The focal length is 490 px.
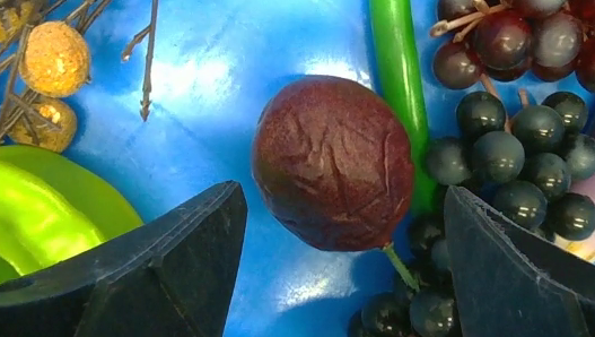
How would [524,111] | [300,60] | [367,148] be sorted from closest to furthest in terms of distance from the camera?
[367,148] < [524,111] < [300,60]

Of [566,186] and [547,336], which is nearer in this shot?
[547,336]

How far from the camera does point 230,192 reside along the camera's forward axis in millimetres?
138

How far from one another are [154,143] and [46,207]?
49 millimetres

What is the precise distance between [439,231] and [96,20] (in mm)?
150

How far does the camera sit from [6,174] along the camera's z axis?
0.522 ft

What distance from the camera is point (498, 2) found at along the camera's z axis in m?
0.166

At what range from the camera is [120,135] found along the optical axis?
198 millimetres

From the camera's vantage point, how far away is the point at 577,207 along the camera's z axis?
0.166 meters

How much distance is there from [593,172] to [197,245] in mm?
147

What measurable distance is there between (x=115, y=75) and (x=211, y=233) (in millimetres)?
100

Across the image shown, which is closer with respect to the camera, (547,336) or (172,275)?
(547,336)

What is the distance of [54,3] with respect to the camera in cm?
17.5

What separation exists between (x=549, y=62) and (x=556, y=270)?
0.117m

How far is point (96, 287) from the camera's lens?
0.251 ft

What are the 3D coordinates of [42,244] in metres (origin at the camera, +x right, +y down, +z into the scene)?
(-0.077, 0.023, 0.161)

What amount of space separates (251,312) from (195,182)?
60mm

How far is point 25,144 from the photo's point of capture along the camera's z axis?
0.181m

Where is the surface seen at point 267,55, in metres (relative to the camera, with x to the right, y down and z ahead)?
(-0.011, -0.045, 0.194)

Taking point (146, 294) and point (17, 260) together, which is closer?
point (146, 294)

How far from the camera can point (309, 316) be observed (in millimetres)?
215

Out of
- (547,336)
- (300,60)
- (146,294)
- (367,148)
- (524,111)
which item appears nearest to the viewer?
(547,336)

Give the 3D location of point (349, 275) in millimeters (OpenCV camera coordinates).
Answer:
(23, 45, 212)
